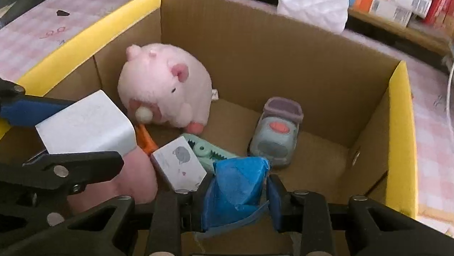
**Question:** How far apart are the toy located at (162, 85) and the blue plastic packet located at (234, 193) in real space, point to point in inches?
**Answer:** 3.9 in

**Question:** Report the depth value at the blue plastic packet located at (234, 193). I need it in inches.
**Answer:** 5.2 in

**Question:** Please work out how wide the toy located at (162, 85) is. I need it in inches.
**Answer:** 2.5 in

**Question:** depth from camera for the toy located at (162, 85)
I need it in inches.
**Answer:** 7.4 in

